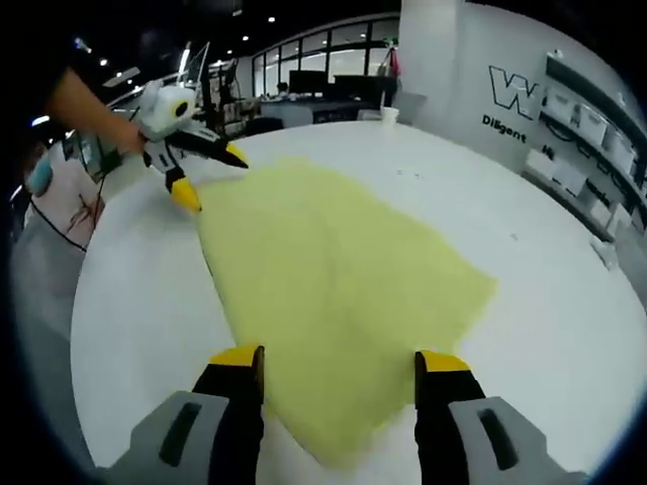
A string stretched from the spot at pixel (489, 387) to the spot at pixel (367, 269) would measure 14.4 cm.
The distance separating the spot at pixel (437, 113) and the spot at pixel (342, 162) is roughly 222.7 cm.
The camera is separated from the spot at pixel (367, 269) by 17.9 cm.
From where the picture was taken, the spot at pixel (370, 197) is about 27.8 cm away.
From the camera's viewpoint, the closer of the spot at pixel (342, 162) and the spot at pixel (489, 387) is the spot at pixel (489, 387).
